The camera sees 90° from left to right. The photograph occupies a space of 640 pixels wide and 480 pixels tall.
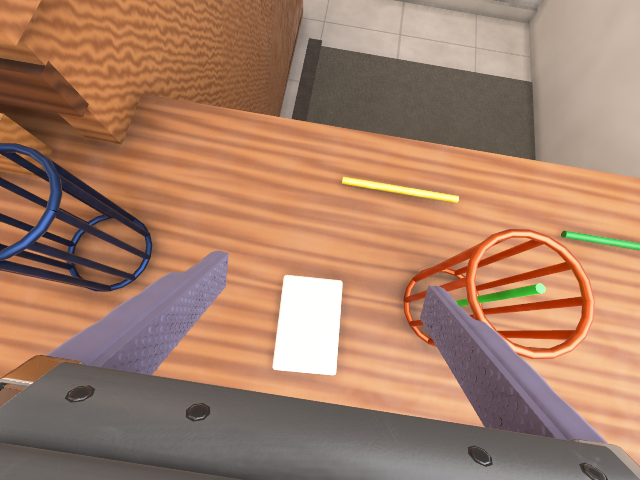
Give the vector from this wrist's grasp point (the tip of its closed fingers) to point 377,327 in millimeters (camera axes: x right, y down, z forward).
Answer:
(53, 57, 109)

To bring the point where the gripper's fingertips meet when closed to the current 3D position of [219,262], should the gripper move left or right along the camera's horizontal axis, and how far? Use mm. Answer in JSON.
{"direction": "left", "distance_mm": 62}

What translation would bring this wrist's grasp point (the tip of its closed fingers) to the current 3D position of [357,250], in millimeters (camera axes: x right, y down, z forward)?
(36, -19, 130)

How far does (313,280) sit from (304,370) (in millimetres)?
84

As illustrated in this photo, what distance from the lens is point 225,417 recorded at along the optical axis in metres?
0.064

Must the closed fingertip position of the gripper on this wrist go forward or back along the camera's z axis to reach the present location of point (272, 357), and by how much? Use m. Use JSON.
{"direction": "forward", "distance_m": 0.096}

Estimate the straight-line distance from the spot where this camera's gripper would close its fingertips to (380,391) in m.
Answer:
0.155

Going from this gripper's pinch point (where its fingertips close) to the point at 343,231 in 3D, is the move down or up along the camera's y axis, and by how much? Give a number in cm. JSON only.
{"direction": "up", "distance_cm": 3.9}

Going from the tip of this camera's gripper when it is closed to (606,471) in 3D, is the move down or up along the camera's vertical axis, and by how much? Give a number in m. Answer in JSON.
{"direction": "down", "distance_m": 0.019}

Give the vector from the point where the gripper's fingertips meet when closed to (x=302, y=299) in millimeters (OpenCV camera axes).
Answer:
(-21, 29, 107)

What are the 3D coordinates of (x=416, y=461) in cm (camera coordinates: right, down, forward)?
(1.9, 4.3, 6.2)

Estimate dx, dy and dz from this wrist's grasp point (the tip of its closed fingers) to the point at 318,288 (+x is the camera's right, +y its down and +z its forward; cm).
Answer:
(-0.5, 1.9, 11.0)

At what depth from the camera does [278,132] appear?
0.371 meters

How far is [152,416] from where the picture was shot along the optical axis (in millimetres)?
62

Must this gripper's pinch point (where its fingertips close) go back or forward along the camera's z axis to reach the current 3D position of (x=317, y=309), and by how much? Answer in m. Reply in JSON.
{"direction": "forward", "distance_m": 0.105}

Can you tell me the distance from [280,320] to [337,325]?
0.181 ft

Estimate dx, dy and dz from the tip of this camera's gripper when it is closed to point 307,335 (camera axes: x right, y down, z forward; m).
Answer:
(-0.016, 0.061, 0.097)

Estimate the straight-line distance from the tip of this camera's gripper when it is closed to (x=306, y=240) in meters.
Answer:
0.134

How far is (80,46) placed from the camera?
0.279m

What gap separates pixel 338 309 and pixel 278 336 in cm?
6.3
